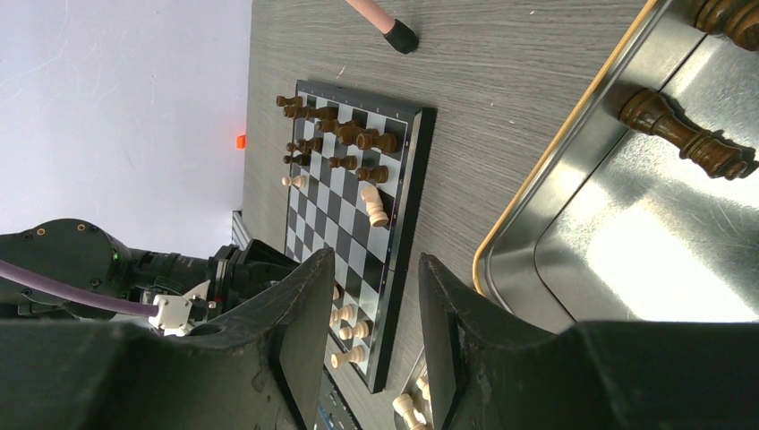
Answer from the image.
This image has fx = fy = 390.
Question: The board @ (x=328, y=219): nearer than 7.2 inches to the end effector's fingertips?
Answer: no

